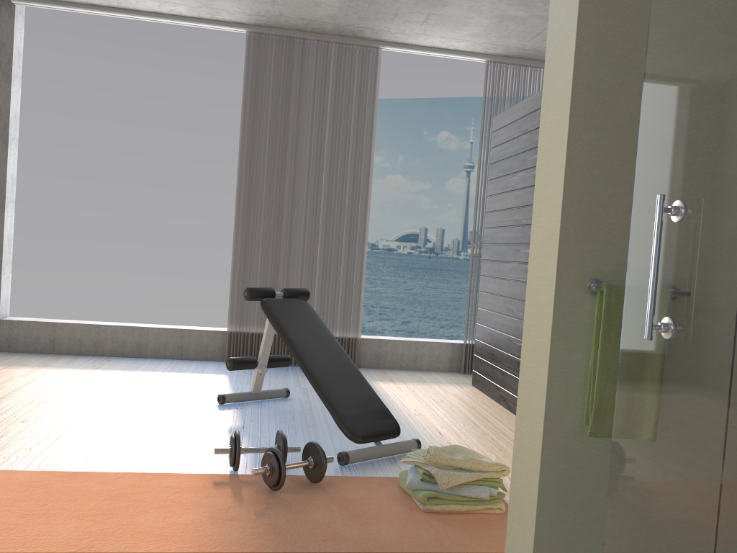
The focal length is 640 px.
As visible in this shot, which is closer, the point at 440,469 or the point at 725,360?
the point at 725,360

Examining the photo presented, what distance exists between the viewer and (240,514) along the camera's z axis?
2.37 m

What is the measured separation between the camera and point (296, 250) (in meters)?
5.33

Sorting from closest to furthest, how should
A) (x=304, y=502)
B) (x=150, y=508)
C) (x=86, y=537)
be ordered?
(x=86, y=537)
(x=150, y=508)
(x=304, y=502)

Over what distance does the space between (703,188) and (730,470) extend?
52cm

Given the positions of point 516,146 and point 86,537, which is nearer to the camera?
point 86,537

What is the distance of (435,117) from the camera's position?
3527cm

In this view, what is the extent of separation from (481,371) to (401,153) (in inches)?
1261

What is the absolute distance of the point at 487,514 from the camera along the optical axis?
99.7 inches

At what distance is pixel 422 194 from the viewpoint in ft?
117

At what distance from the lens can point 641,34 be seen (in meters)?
1.79

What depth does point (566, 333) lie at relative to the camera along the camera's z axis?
1.80 metres

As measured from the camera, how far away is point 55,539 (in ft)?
6.79

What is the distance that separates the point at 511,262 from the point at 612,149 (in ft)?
8.94

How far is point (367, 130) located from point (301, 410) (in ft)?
8.35

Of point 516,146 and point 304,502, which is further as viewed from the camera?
point 516,146

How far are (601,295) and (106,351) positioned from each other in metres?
4.47

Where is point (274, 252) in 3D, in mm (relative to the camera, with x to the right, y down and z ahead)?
(-782, -201, 5314)

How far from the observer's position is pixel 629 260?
4.84 ft

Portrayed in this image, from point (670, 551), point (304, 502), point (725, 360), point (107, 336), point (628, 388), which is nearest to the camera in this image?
point (725, 360)

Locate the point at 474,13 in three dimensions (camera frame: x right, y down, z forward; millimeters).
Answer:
(760, -1883, 4569)

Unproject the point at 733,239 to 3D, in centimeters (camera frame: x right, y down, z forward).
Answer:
(66, -7, 115)

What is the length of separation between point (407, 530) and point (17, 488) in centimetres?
150
